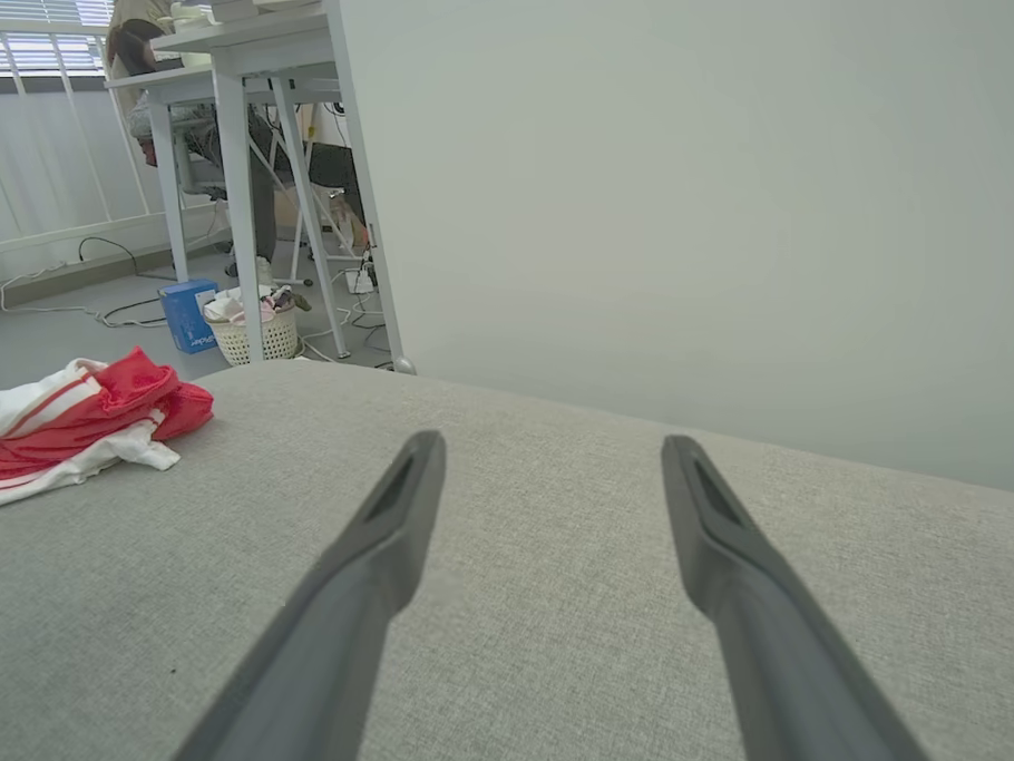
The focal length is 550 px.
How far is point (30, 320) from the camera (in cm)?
214.2
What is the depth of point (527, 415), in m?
0.454
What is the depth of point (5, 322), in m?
2.137
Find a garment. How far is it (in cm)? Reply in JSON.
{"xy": [57, 427], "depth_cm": 37.5}
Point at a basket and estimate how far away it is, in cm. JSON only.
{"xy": [280, 330], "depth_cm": 153.0}
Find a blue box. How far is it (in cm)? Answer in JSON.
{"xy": [185, 296], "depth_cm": 163.3}
